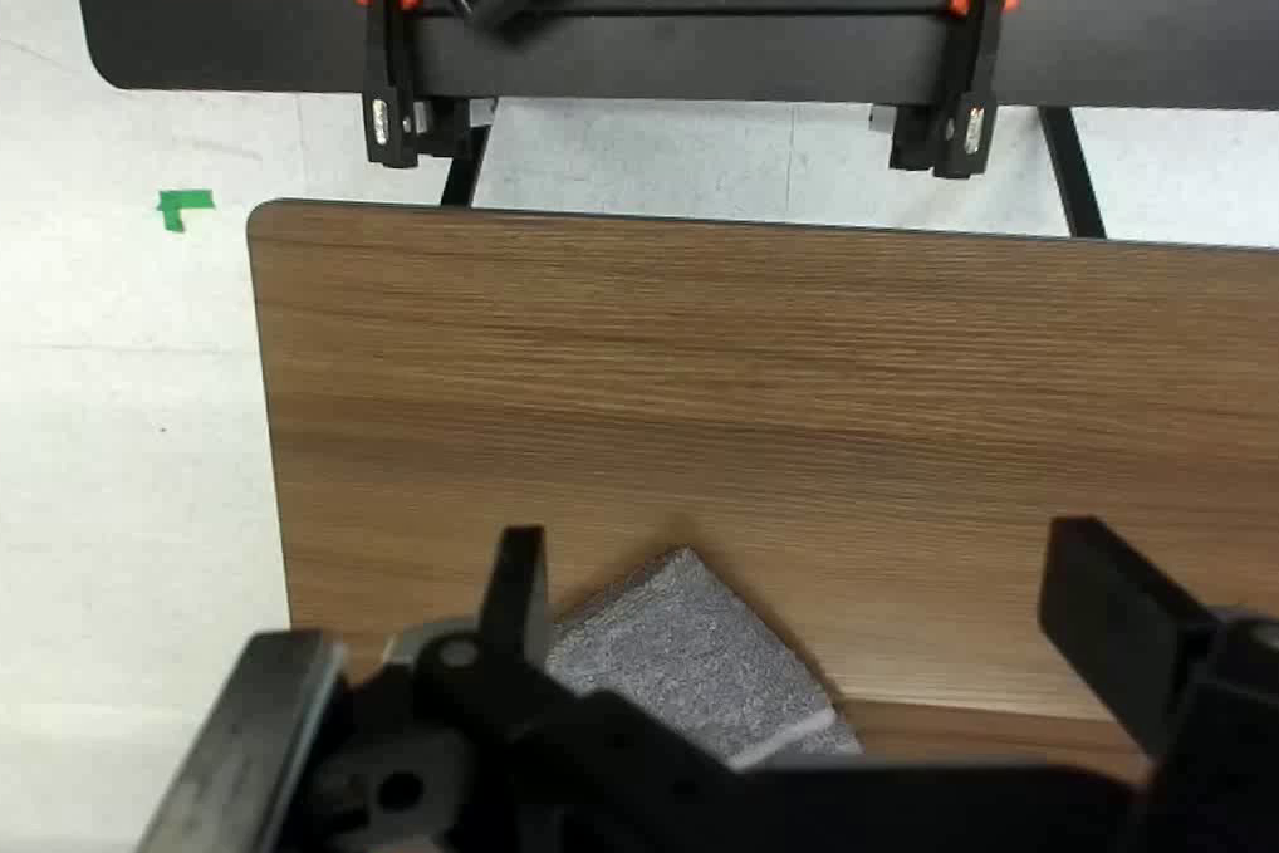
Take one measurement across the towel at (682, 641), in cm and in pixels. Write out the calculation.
Actual span ≈ 17.7 cm
Opposite edges: (585, 594), (845, 720)
Apparent span = √((845 − 585)² + (720 − 594)²) = 289 px
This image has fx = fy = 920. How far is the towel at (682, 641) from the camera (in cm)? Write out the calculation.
Distance from the camera = focal length × actual span / apparent span = 920 × 17.7 / 289 = 56.3 cm
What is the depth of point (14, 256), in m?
1.20
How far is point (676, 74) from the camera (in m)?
0.44
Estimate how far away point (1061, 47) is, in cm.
42.0
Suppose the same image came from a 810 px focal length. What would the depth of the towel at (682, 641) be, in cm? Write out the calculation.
Distance from the camera = focal length × actual span / apparent span = 810 × 17.7 / 289 = 49.6 cm
